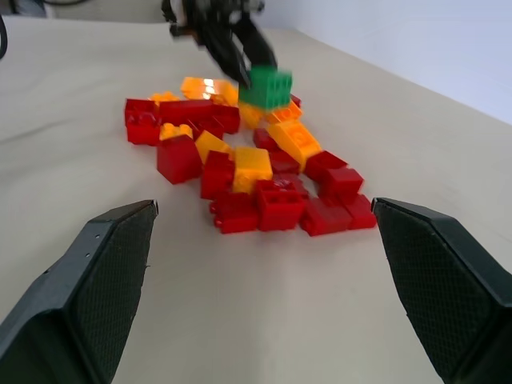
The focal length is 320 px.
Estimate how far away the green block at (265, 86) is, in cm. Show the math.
Real span ≈ 3.5 cm
Opposite edges: (263, 108), (268, 67)
Span in pixels = √((268 - 263)² + (108 - 67)²) = 41 px
Distance = focal length × real span / span in pixels = 320 × 3.5 / 41 = 27.3 cm
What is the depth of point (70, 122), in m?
0.325
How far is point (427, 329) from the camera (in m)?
0.074
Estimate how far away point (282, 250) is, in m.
0.233
